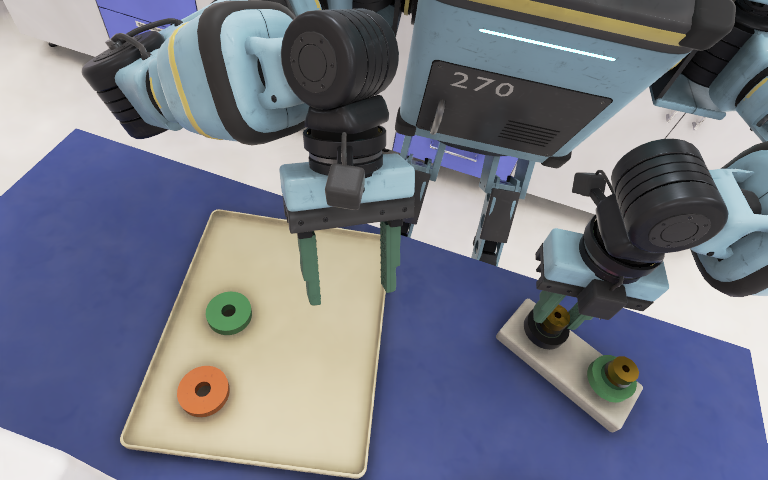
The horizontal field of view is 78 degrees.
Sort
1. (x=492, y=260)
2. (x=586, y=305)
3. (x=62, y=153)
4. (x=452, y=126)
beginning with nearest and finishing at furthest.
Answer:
(x=586, y=305) → (x=62, y=153) → (x=452, y=126) → (x=492, y=260)

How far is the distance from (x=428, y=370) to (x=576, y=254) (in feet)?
0.748

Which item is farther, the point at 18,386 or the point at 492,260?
the point at 492,260

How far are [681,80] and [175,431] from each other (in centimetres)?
82.5

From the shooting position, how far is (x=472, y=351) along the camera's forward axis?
0.594 m

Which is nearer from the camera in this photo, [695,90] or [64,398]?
[64,398]

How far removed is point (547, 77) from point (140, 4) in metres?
1.717

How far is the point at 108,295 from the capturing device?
1.883 ft

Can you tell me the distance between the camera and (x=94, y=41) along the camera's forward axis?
1.978 m

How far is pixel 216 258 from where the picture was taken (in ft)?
2.030

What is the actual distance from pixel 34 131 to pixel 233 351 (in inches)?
74.32

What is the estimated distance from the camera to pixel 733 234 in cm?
37.3

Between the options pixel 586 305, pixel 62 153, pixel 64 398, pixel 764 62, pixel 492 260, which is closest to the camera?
pixel 586 305

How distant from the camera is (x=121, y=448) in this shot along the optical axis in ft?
1.577

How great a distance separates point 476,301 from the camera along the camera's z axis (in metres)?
0.637

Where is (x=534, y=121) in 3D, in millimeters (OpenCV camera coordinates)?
(248, -195, 779)

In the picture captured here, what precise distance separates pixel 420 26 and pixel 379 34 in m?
0.296

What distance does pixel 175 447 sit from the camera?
19.06 inches

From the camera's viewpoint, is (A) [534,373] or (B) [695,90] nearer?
(A) [534,373]

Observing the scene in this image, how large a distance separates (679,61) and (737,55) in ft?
0.208

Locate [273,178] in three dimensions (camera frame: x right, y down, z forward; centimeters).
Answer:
(-44.4, -24.7, 190.2)

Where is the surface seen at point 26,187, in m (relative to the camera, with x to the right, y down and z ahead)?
(-0.490, -0.072, 0.649)

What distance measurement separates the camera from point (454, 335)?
60.3 centimetres
